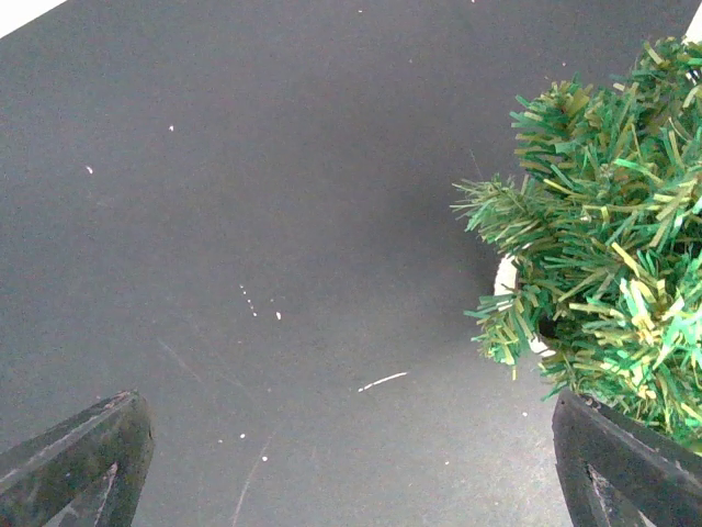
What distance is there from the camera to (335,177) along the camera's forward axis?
0.382m

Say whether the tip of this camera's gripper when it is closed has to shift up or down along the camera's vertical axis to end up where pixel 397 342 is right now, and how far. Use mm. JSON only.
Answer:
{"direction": "down", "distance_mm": 29}

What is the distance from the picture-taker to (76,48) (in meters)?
0.422

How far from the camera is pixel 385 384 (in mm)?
350

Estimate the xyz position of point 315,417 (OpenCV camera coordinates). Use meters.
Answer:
(-0.030, 0.123, 0.349)

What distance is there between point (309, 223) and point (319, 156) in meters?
0.062

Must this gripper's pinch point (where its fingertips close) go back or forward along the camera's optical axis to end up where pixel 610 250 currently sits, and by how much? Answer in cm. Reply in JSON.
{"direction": "forward", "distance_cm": 4.0}

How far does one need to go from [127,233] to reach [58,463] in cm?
36.3

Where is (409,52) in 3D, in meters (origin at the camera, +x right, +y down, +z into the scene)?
(0.053, -0.199, 0.397)

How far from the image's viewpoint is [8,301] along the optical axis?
384 mm

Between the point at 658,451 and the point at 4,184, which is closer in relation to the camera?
the point at 658,451

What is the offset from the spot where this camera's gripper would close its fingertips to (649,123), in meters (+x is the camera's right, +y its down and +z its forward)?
(0.108, -0.085, 0.061)

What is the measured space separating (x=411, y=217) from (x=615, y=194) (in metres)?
0.231

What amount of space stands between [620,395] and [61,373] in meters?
0.413

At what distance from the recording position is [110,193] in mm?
394

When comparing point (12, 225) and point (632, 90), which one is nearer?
point (632, 90)

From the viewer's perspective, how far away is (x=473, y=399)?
1.128 ft

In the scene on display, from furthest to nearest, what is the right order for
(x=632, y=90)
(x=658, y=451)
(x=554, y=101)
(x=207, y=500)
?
(x=207, y=500), (x=554, y=101), (x=632, y=90), (x=658, y=451)

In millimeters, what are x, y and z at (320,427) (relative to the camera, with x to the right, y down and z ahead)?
(-26, 130, 348)

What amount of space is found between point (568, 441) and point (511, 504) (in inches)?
11.57

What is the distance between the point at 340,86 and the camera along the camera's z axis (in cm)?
39.6

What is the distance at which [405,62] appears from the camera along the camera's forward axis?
1.300ft

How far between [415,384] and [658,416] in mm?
220

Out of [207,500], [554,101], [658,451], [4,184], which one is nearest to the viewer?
[658,451]

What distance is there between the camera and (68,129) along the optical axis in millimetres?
408

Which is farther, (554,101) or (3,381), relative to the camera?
(3,381)

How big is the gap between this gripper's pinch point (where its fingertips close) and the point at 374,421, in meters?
0.267
